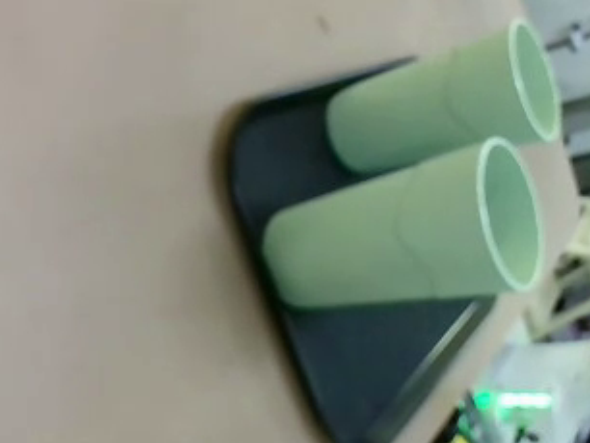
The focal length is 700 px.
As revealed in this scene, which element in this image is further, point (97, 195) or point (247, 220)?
point (247, 220)

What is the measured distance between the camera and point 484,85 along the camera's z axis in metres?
0.44

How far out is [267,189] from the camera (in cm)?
46.8

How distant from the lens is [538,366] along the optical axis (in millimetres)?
961

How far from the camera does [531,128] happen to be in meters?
0.45

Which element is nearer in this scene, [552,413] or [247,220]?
[247,220]

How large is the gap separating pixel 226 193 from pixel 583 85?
9.252 ft

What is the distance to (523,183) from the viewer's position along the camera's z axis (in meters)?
0.41

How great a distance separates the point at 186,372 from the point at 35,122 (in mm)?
158

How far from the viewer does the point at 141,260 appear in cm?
37.7

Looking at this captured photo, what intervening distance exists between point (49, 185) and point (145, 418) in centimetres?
12.9

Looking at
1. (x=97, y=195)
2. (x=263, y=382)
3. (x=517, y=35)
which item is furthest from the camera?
(x=517, y=35)

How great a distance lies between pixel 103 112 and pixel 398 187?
16.8cm

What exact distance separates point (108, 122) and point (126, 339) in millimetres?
117

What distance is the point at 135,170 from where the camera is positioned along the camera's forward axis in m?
0.39

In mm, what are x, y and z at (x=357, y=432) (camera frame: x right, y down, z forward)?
(42, 151, 488)

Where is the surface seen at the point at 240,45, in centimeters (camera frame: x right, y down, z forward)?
(-3.9, -12.0, 47.2)

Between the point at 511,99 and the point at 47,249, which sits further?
the point at 511,99

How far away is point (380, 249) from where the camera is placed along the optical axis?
1.275 ft

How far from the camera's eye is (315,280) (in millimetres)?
425

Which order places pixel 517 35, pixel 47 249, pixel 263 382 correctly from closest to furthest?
pixel 47 249
pixel 263 382
pixel 517 35

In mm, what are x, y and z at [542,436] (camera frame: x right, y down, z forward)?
(361, 322, 968)

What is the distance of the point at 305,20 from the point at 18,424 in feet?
1.22
